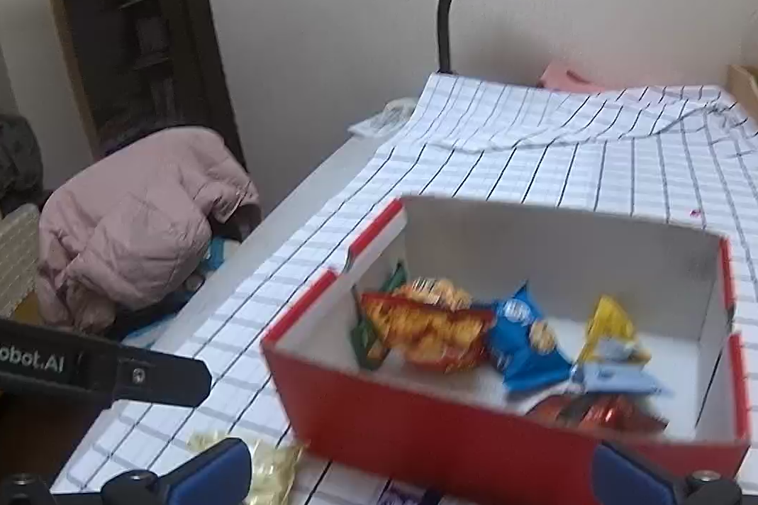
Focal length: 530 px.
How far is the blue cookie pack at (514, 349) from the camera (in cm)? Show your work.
Real size ~ 5.4 cm
Edges: (492, 362), (551, 328)
Apparent size = sqrt((551 - 492)**2 + (362 - 328)**2) = 68 px
Depth = focal length * real size / apparent size = 530 * 5.4 / 68 = 42.1 cm
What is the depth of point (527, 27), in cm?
104.0
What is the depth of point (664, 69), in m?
1.007
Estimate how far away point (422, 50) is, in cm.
111.6
